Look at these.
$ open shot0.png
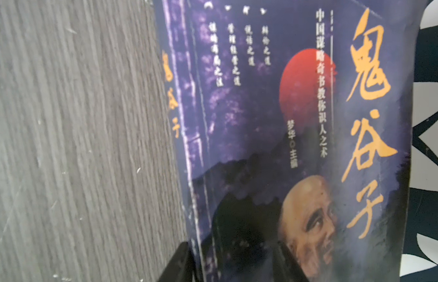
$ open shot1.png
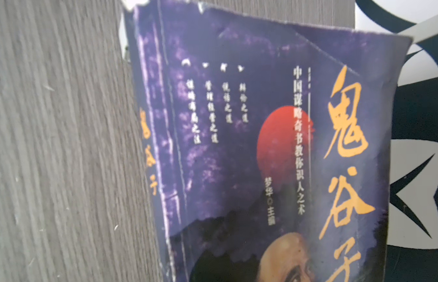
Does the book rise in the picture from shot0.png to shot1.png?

No.

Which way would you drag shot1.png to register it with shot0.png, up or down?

Up.

